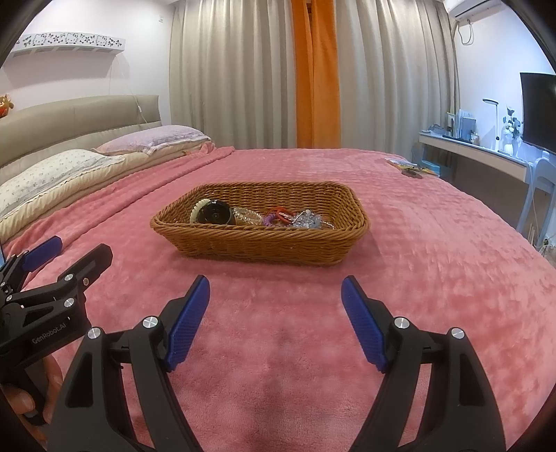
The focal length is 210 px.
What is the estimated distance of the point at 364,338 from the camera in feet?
0.27

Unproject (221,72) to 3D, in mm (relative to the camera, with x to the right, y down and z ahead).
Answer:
(-551, -1530, 1691)

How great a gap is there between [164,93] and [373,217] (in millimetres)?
2426

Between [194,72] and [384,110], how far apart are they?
197.6 centimetres

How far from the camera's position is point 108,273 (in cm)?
24.5

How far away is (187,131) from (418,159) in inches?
81.32

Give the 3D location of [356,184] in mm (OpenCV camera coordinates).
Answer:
(226, -119, 572)

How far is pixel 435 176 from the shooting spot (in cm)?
76.1

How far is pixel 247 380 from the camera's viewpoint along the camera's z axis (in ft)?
0.44

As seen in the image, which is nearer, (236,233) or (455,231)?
(236,233)

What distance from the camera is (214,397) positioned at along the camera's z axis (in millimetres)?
117

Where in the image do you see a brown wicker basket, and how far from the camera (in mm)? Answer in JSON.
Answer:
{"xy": [257, 243], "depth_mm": 247}

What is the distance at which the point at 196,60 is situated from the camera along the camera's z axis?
165.5 cm

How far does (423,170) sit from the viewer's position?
79.7cm

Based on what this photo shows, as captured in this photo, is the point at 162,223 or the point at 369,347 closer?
the point at 369,347

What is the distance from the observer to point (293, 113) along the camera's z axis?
5.919 ft

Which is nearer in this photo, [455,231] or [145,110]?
[455,231]

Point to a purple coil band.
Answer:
[268, 220]

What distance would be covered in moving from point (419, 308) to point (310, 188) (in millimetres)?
270

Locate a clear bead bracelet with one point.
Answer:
(247,216)
